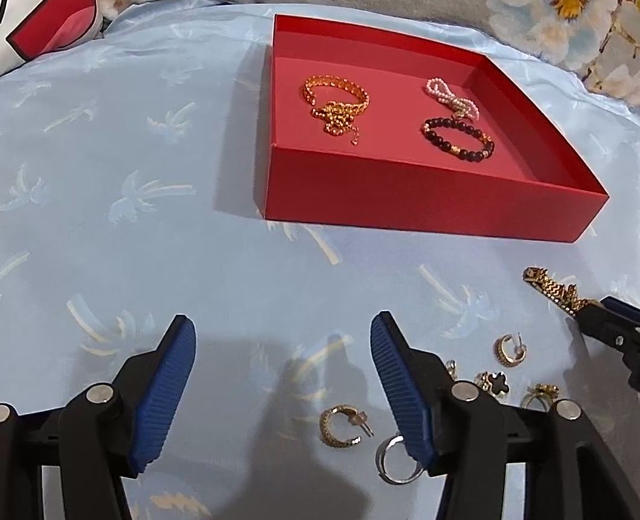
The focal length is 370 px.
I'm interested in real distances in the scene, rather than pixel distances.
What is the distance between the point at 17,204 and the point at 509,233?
314 millimetres

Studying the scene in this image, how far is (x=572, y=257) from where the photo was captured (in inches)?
9.27

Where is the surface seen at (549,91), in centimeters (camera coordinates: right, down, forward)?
(31.5, -21.1, 39.3)

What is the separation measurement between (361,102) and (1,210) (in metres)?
0.294

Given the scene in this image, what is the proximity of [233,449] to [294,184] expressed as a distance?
124 millimetres

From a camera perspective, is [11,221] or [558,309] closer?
[11,221]

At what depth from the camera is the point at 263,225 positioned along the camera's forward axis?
19.8cm

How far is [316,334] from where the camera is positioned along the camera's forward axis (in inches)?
6.44

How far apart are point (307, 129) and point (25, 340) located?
0.231 m

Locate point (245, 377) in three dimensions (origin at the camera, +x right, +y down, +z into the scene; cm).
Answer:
(-2.9, 4.8, 14.4)

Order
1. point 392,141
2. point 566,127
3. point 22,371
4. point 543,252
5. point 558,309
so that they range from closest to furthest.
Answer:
point 22,371 < point 558,309 < point 543,252 < point 392,141 < point 566,127

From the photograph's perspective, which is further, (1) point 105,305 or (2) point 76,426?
(1) point 105,305

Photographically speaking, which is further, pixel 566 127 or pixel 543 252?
pixel 566 127

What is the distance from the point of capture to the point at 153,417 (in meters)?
0.074

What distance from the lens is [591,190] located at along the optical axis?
227mm

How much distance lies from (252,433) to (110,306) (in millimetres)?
84

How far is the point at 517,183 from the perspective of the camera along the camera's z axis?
0.626 feet

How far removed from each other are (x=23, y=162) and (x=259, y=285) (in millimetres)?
191

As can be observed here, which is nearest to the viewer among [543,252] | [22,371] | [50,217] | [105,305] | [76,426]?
[76,426]

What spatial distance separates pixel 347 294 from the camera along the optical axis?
180 mm

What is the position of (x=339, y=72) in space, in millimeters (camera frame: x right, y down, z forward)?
(23, -187, 341)

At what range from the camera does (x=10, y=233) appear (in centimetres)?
15.4

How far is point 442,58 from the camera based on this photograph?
35.5cm
